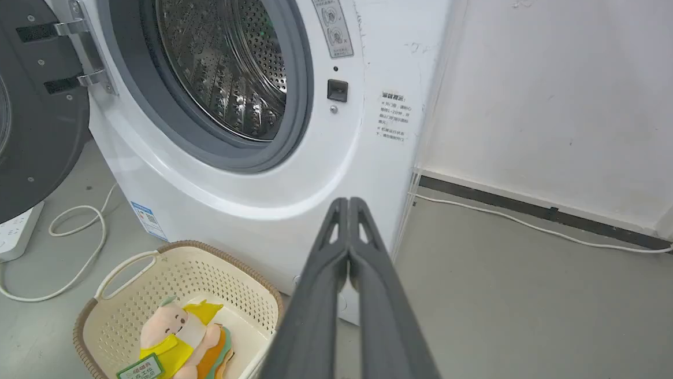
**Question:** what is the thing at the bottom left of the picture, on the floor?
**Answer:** it's a cream-coloured plastic basket with a brown rim and a soft toy inside.

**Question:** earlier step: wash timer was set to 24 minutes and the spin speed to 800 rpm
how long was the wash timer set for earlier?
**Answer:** the wash timer was set for 24 minutes.

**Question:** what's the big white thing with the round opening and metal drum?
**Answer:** it's a front-loading washing machine.

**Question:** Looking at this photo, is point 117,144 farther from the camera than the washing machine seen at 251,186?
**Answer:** yes

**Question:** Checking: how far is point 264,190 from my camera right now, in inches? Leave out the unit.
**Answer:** 18.3

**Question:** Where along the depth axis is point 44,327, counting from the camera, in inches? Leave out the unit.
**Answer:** 22.0

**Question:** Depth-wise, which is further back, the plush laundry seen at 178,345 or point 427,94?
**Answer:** plush laundry seen at 178,345

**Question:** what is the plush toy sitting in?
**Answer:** a beige basket

